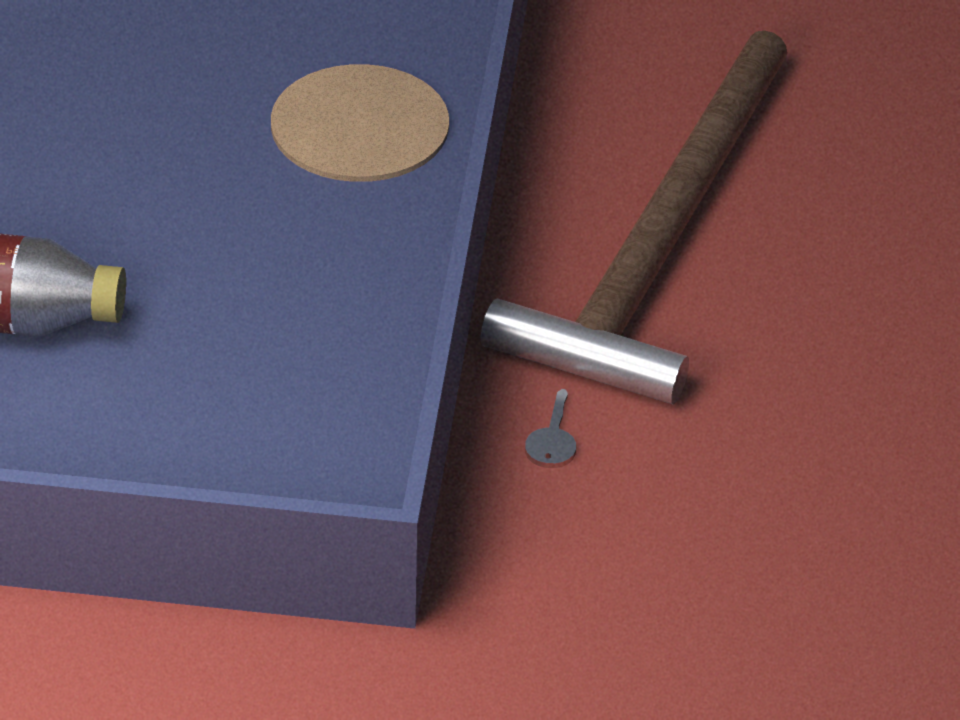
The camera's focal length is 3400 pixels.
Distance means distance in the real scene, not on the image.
<question>how far is it the spot at (x=161, y=112) to the spot at (x=125, y=532)</question>
<answer>I get 0.39 meters.</answer>
<question>Are the camera and the spot at (x=161, y=112) less than 0.9 meters apart?</question>
<answer>No</answer>
<question>Estimate the true distance between the hammer near (x=643, y=253) and the bottle near (x=54, y=287).</question>
<answer>Roughly 0.32 meters in a straight line.</answer>
